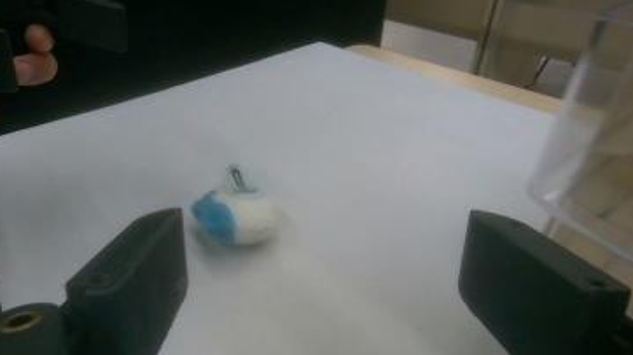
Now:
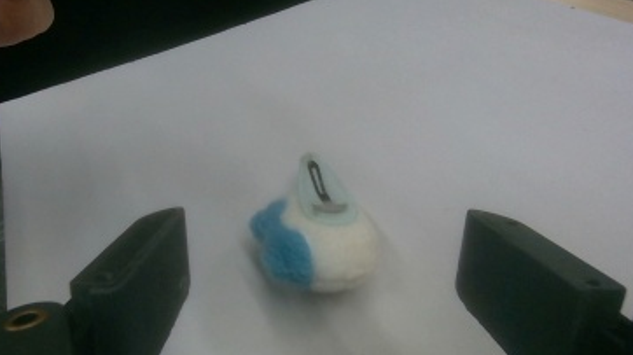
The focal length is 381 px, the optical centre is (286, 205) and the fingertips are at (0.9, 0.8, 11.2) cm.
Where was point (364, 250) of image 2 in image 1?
[268, 213]
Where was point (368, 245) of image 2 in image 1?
[270, 211]
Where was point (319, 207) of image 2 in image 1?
[237, 190]
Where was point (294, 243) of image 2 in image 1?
[221, 210]
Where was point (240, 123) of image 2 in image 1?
[181, 151]
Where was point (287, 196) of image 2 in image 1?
[217, 188]
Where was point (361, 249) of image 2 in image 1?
[265, 212]
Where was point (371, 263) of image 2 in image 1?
[273, 221]
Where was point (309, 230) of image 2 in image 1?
[231, 201]
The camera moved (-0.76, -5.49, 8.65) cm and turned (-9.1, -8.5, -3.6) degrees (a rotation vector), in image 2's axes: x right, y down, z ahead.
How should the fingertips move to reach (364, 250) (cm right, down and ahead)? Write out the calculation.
Same point in image 1: (268, 213)
Lens distortion: small
With the camera's turn undone = (268, 213) rotated by (9.1, 8.5, 3.6) degrees = (326, 153)
Parallax in y = 153 − 250 = -97 px
Pixels from centre = 153 − 205 = -52 px
Depth = (focal length × move down − pixels from centre × move ahead) ÷ parallax = (381 × (-5.49) − (-52) × 8.65) ÷ (-97) = (-2091.69 − (-449.8)) ÷ (-97) = -1641.89 ÷ (-97) = 16.9 cm
Right of the camera = (x − centre x) × depth ÷ focal length = (364 − 286) × 16.9 ÷ 381 = 3.5 cm
Down from the camera = (y − centre y) × depth ÷ focal length = (250 − 205) × 16.9 ÷ 381 = 2.0 cm
Offset = (right, down, depth) − fingertips = (3.5, 2.0, 16.9) − (0.9, 0.8, 11.2) = (2.6, 1.2, 5.7) cm
Between the fingers? no
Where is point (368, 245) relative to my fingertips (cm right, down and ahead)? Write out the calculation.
Same point in image 1: (270, 211)
Lens distortion: small
With the camera's turn undone = (270, 211) rotated by (9.1, 8.5, 3.6) degrees = (328, 151)
Parallax in y = 151 − 245 = -94 px
Pixels from centre = 151 − 205 = -54 px
Depth = (focal length × move down − pixels from centre × move ahead) ÷ parallax = (381 × (-5.49) − (-54) × 8.65) ÷ (-94) = (-2091.69 − (-467.1)) ÷ (-94) = -1624.59 ÷ (-94) = 17.3 cm
Right of the camera = (x − centre x) × depth ÷ focal length = (368 − 286) × 17.3 ÷ 381 = 3.7 cm
Down from the camera = (y − centre y) × depth ÷ focal length = (245 − 205) × 17.3 ÷ 381 = 1.8 cm
Offset = (right, down, depth) − fingertips = (3.7, 1.8, 17.3) − (0.9, 0.8, 11.2) = (2.8, 1.0, 6.1) cm
Between the fingers? no
